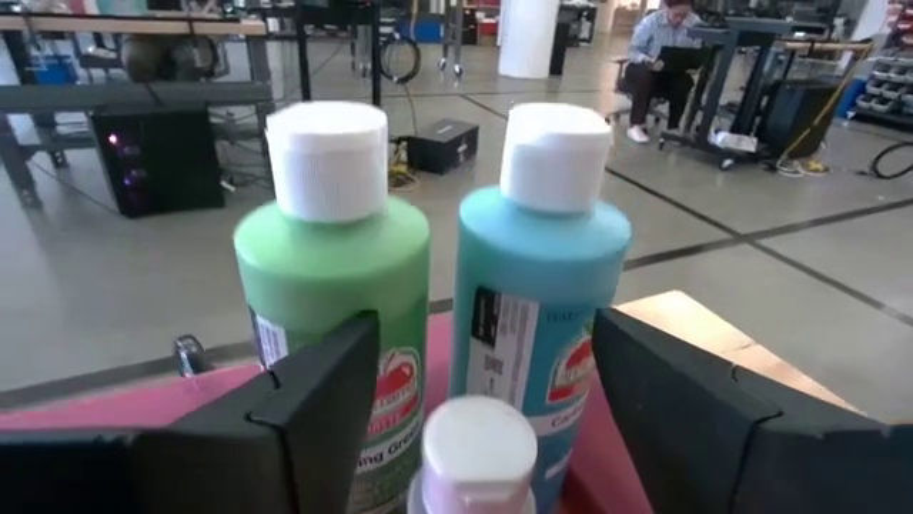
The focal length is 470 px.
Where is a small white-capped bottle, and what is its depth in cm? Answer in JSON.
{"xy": [478, 450], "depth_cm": 10.5}
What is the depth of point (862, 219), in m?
2.555
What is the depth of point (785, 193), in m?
2.854
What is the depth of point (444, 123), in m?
3.127
